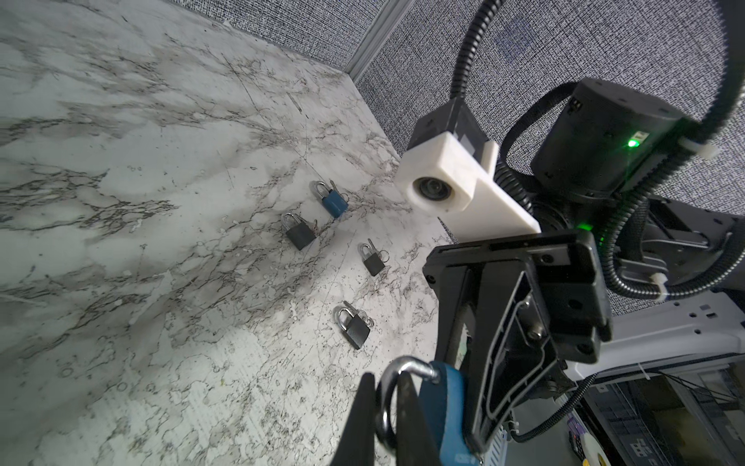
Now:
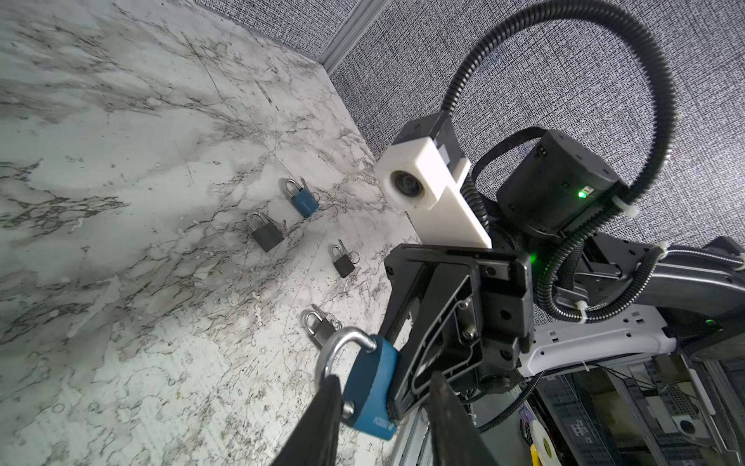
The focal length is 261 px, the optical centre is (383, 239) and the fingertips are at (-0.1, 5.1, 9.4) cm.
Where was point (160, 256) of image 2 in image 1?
[205, 253]
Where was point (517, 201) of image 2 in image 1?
[555, 168]
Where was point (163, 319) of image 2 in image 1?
[209, 310]
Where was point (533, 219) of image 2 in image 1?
[577, 184]
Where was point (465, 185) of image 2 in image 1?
[496, 171]
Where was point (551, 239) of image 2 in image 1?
[604, 203]
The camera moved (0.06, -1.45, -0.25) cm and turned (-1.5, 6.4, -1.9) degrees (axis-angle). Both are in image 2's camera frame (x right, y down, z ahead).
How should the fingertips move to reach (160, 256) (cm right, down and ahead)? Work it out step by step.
Same point in image 1: (205, 253)
Lens distortion: small
With the camera's turn undone = (205, 253) rotated by (1.5, -6.4, 1.9) degrees = (158, 240)
Disparity in y = 240 − 256 = -16 px
Pixels from centre = 240 − 239 = 1 px
Depth = (focal length × move down − pixels from centre × move ahead) ÷ disparity = (261 × (-1.45) − 1 × (-0.25)) ÷ (-16) = (-378.45 − (-0.25)) ÷ (-16) = -378.2 ÷ (-16) = 23.6 cm
Right of the camera ≈ -20.3 cm
Down from the camera ≈ 1.4 cm
Offset = (right, down, depth) − fingertips = (-20.3, 1.4, 23.6) − (-0.1, 5.1, 9.4) = (-20.2, -3.7, 14.2) cm
Is that point where the fingertips would close? no
